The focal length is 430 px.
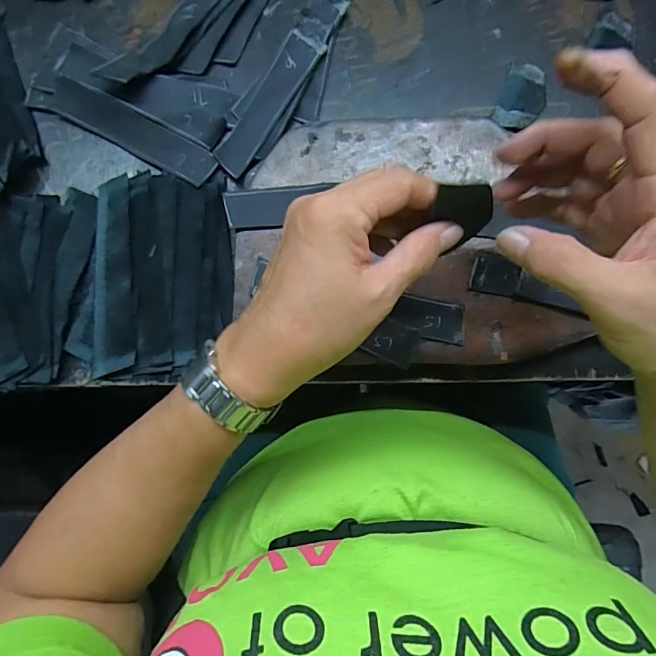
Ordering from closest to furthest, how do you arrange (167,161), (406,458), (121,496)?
(121,496) → (406,458) → (167,161)

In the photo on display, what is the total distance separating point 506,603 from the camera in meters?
0.18

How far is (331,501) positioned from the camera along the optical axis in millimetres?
273

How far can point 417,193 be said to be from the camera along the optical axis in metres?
0.21

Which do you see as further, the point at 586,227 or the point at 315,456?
the point at 315,456

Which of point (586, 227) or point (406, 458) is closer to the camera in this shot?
point (586, 227)

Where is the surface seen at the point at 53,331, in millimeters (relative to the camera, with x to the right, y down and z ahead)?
(-193, 3, 302)

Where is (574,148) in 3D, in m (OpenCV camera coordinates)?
(0.121, -0.088, 0.211)

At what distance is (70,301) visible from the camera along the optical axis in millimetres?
306

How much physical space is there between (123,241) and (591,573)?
0.33 meters

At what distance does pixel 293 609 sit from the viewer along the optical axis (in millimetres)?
181

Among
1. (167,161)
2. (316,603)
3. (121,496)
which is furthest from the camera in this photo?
(167,161)

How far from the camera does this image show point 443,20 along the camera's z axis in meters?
0.34

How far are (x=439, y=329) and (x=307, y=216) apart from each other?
141mm

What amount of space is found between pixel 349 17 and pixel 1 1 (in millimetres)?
264

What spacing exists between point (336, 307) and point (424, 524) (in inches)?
6.06

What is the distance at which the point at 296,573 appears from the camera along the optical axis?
0.650 feet

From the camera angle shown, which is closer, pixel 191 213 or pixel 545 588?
pixel 545 588

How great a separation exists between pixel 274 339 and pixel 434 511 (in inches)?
6.01

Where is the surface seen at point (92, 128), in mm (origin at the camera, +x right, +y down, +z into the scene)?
(-174, -148, 318)

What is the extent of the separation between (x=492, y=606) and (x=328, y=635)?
71mm

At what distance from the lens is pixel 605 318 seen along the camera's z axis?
186 mm

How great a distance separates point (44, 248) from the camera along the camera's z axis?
308mm
